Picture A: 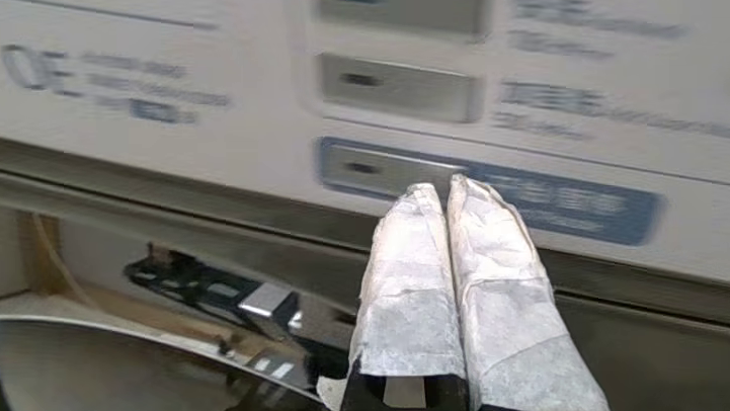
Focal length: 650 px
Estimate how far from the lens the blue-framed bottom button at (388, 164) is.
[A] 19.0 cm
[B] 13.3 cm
[B] 13.3 cm
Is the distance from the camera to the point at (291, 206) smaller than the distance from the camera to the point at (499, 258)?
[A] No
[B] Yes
[A] No
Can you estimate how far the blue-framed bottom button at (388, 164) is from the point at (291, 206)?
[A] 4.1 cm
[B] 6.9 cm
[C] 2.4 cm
[C] 2.4 cm
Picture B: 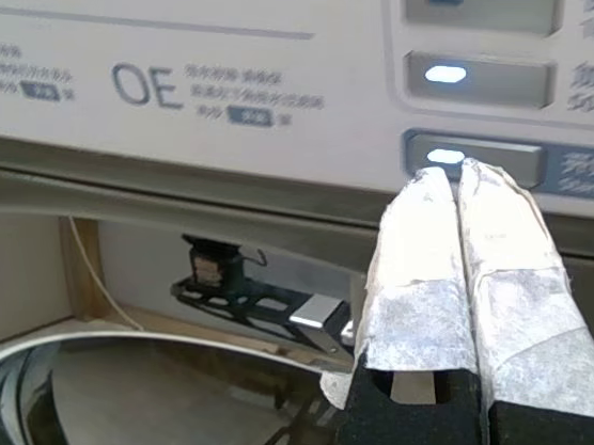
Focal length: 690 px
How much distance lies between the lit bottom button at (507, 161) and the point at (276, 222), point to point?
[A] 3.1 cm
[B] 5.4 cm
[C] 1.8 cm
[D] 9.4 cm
[B] 5.4 cm
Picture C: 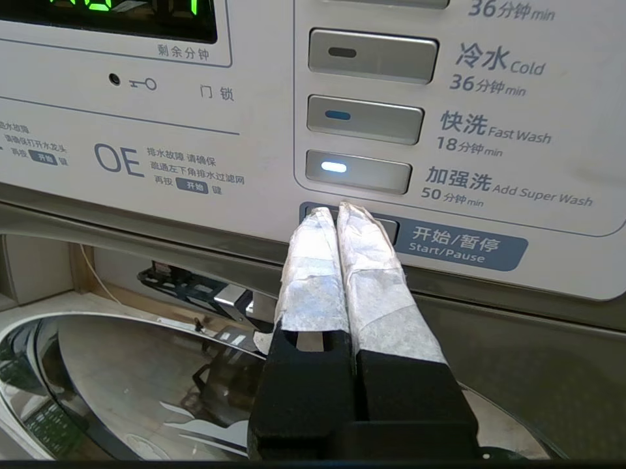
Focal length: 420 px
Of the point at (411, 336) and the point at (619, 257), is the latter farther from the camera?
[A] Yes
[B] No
[A] Yes
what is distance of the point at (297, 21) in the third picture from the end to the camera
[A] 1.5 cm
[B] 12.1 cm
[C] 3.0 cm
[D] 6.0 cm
[B] 12.1 cm
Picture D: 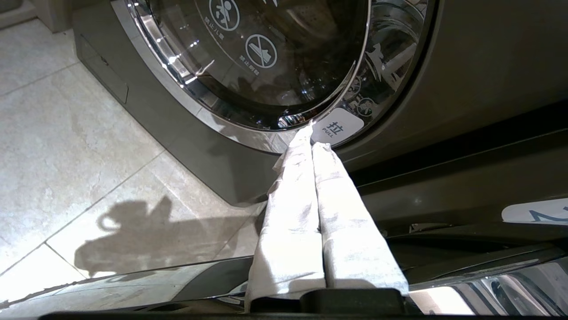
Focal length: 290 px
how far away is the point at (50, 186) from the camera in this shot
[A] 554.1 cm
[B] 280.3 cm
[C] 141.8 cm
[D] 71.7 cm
[D] 71.7 cm
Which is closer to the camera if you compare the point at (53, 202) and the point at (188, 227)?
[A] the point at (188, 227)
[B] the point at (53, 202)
[B] the point at (53, 202)
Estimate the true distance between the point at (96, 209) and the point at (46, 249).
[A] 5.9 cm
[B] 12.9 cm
[B] 12.9 cm
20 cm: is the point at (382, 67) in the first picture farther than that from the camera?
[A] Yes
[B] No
[B] No
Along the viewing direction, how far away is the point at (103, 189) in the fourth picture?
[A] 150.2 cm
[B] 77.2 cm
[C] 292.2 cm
[B] 77.2 cm
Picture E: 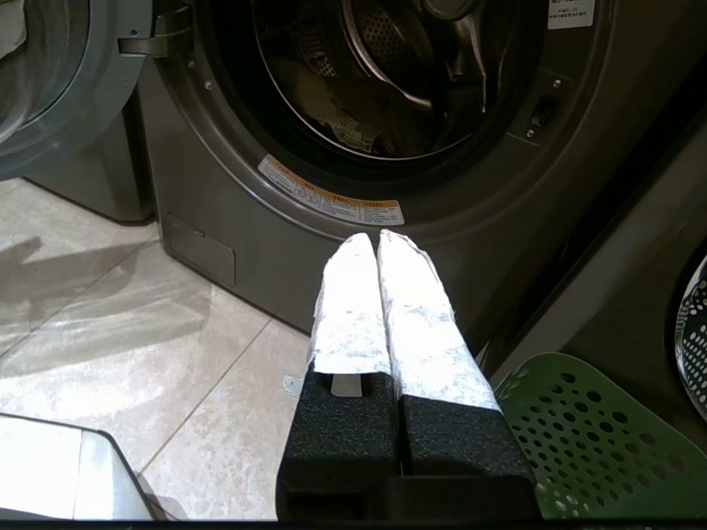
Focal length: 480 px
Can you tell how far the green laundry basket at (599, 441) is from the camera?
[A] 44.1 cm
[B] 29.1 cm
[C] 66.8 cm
[C] 66.8 cm
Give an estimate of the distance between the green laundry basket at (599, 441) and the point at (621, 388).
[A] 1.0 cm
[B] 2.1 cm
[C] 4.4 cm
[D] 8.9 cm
[D] 8.9 cm
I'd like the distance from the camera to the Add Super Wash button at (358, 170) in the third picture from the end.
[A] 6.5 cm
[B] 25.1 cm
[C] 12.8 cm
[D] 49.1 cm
[C] 12.8 cm
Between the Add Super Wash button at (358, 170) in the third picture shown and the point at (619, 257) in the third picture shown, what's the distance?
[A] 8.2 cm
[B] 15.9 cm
[A] 8.2 cm
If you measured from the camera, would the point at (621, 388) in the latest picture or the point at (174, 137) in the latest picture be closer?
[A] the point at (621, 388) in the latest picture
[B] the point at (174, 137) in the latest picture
[A] the point at (621, 388) in the latest picture
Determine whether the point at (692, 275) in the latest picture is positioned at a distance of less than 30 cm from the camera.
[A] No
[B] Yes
[A] No
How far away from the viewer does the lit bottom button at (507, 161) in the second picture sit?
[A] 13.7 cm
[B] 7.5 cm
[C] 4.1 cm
[A] 13.7 cm
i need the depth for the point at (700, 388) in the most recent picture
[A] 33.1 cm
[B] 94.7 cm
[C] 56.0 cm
[C] 56.0 cm
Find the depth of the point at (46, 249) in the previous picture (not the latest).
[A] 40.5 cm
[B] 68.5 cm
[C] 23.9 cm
[B] 68.5 cm
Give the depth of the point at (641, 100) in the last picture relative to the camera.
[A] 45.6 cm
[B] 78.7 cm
[A] 45.6 cm
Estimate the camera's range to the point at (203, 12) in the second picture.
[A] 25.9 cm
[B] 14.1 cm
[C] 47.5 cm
[B] 14.1 cm
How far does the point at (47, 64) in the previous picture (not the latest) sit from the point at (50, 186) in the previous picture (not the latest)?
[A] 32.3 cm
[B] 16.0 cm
[A] 32.3 cm
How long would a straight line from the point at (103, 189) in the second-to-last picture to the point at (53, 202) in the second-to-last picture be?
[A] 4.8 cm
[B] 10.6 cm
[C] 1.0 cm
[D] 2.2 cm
[B] 10.6 cm
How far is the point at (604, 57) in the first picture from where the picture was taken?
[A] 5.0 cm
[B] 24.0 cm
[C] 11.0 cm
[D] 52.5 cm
[C] 11.0 cm
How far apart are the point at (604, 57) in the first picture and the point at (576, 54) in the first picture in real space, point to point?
0.5 cm
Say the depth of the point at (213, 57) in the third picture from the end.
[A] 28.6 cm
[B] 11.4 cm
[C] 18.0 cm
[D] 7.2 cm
[B] 11.4 cm
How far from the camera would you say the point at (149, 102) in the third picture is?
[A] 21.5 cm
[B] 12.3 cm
[B] 12.3 cm
